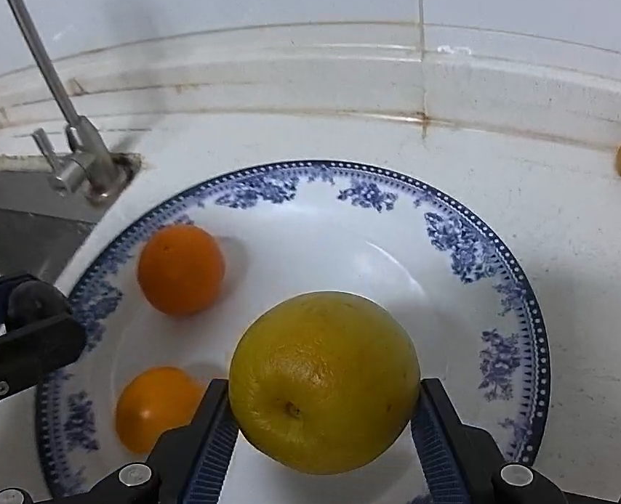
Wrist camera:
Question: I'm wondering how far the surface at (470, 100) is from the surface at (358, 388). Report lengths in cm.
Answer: Somewhere around 21.8cm.

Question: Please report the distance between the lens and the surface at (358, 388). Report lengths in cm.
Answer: 9.4cm from the camera.

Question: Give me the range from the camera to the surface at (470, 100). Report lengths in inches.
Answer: Roughly 9.9in from the viewpoint.

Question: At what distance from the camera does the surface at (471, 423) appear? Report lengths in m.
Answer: Around 0.140m.

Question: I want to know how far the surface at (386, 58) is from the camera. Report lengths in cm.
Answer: Roughly 25.4cm.

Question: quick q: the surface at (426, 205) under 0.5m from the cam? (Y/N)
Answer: Y

